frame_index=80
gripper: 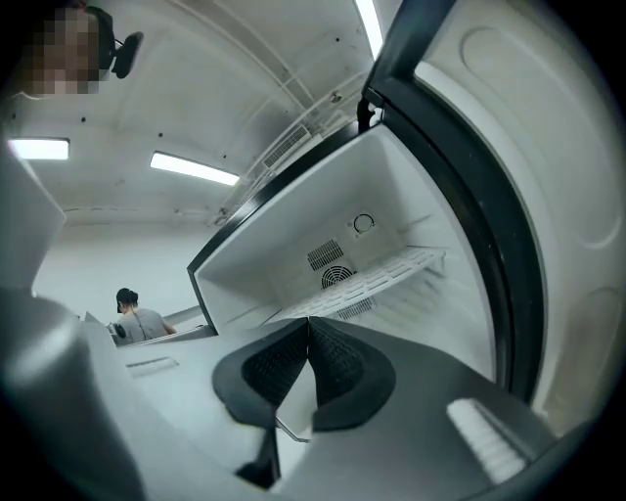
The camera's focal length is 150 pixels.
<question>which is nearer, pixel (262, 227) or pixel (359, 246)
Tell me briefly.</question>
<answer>pixel (262, 227)</answer>
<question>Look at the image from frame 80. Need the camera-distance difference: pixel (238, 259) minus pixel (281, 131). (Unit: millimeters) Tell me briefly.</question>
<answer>About -1952 millimetres.</answer>
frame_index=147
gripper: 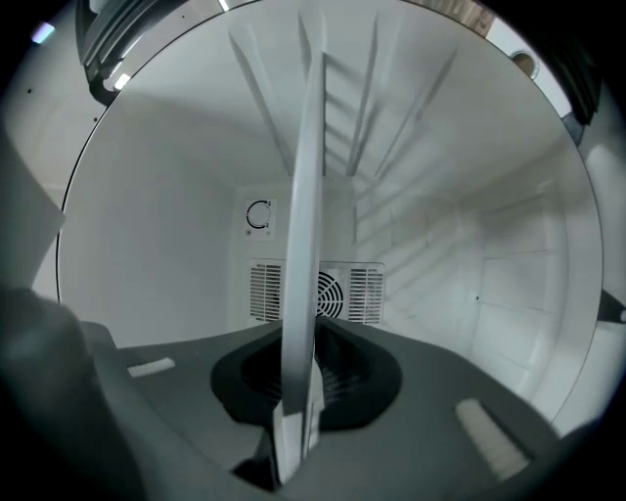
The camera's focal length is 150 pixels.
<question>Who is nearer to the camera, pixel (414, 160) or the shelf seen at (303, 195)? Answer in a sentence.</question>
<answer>The shelf seen at (303, 195) is nearer.</answer>
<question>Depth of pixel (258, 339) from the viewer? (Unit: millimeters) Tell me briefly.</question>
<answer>Depth: 64 millimetres.</answer>
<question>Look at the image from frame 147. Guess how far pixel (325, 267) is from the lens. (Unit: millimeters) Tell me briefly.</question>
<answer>Roughly 217 millimetres.</answer>
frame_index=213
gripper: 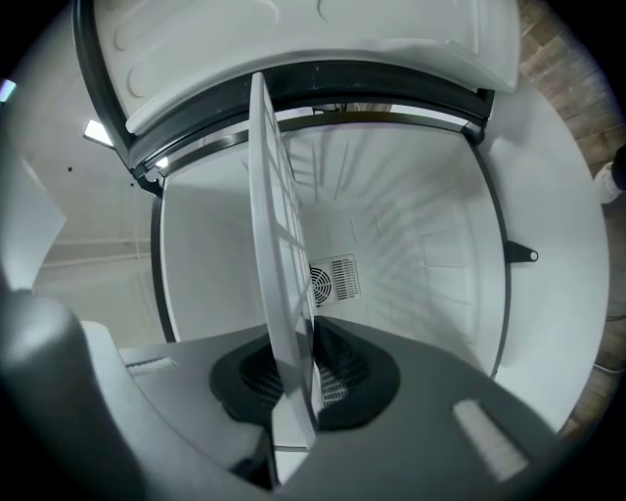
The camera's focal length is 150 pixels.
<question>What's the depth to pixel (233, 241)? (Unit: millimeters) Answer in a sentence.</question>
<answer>The camera is 285 millimetres from pixel (233, 241).</answer>
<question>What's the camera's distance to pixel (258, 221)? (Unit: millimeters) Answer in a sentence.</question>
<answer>It's roughly 65 millimetres from the lens.</answer>
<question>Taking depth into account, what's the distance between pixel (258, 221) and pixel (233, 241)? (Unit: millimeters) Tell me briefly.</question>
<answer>Looks like 260 millimetres.</answer>
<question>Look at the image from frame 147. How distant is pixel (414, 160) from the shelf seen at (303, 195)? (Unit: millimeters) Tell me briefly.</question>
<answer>Close to 176 millimetres.</answer>
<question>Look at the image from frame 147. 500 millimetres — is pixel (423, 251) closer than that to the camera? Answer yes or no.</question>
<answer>yes</answer>
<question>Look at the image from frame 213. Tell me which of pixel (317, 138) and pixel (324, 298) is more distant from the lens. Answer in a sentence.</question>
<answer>Pixel (324, 298) sits farther back.</answer>
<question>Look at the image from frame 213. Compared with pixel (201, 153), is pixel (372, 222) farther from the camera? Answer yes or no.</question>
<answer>yes</answer>
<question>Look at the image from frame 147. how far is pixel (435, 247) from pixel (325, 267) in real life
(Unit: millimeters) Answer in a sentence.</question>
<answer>It's about 190 millimetres.</answer>
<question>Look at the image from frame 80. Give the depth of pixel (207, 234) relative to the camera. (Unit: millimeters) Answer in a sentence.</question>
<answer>I'd estimate 2844 millimetres.</answer>
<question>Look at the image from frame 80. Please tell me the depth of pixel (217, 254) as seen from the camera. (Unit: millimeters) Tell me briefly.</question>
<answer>Roughly 218 millimetres.</answer>
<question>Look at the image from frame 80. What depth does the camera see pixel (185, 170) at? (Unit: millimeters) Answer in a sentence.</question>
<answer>I'd estimate 1325 millimetres.</answer>
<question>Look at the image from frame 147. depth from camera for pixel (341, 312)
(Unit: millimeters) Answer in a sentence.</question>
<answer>It's 211 millimetres away.</answer>
